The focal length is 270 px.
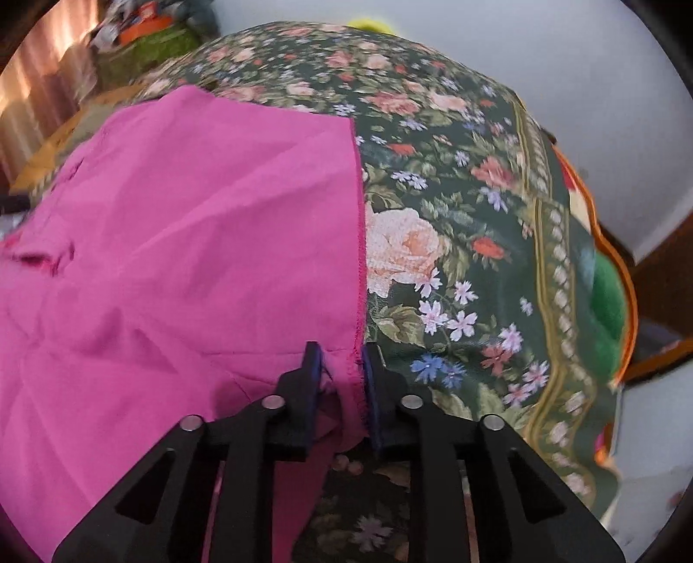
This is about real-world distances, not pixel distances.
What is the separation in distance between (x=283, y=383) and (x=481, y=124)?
12.59 inches

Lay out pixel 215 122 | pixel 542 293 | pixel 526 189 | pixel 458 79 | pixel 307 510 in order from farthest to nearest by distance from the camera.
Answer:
pixel 458 79 > pixel 526 189 > pixel 215 122 > pixel 542 293 > pixel 307 510

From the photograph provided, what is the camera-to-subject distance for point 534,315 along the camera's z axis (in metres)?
0.114

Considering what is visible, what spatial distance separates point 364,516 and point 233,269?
0.120m

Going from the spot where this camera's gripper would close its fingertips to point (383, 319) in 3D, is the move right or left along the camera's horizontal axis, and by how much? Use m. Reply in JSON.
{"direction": "right", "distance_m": 0.020}

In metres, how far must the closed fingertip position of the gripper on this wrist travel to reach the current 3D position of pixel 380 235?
0.069

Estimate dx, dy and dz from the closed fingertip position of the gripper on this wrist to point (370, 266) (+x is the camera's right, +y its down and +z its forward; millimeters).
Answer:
(14, -47, 6)

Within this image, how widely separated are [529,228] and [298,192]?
0.511ft

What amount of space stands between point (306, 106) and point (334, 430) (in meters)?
0.268

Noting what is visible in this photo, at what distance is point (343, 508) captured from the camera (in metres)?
0.078

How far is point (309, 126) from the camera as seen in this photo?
188mm

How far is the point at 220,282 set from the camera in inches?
4.45

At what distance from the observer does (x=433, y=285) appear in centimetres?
12.2

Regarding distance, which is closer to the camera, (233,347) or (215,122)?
(233,347)

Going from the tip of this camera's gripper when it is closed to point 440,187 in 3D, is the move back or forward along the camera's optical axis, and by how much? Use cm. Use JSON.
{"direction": "forward", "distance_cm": 2.9}

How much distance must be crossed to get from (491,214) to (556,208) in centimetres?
8.6

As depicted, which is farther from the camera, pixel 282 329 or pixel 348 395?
pixel 282 329

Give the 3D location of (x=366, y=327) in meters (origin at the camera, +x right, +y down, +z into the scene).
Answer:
(0.012, 0.018, 0.121)

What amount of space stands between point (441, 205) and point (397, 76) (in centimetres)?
29.9

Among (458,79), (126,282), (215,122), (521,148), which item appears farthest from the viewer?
(458,79)

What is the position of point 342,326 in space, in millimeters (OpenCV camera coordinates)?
(1, 16, 109)

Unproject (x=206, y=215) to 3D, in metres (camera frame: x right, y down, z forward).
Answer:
(-0.069, -0.037, 0.123)

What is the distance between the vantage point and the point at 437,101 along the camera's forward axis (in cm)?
25.9

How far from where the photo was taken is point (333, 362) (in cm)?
9.6

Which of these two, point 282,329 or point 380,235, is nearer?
point 282,329

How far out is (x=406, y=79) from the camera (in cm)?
28.9

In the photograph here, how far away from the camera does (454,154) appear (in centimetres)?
20.6
